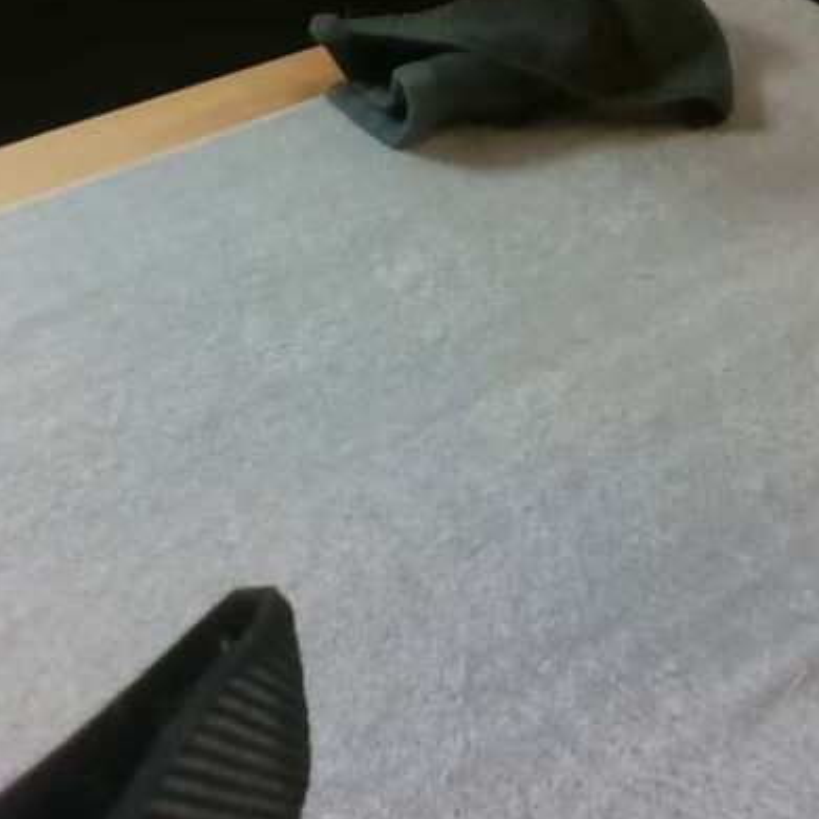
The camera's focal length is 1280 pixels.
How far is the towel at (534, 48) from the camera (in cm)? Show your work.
True span ≈ 22.6 cm
Edge pixels: (337, 64), (723, 34)
Span in pixels = √((723 − 337)² + (64 − 34)²) = 387 px
Depth = focal length × true span ÷ span in pixels = 1280 × 22.6 ÷ 387 = 74.7 cm
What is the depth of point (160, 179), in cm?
66.3
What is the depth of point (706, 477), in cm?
54.2
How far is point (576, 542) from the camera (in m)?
0.513
